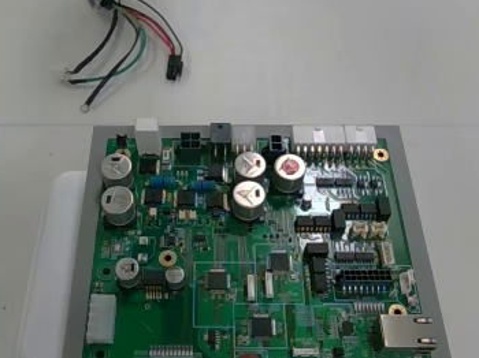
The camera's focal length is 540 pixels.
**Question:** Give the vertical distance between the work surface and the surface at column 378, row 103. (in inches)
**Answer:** 0.0 inches

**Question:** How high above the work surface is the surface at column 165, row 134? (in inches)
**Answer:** 5.8 inches

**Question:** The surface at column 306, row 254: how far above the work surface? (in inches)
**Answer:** 5.8 inches

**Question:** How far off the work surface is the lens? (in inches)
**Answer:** 16.1 inches

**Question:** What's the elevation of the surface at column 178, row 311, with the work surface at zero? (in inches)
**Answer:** 5.6 inches

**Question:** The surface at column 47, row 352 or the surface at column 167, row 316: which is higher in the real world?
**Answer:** the surface at column 167, row 316

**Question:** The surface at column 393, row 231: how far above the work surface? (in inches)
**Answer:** 5.7 inches

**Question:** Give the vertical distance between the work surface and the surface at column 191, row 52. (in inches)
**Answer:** 0.0 inches

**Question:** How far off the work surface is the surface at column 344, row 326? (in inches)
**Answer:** 5.6 inches

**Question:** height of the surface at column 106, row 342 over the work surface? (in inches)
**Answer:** 5.8 inches

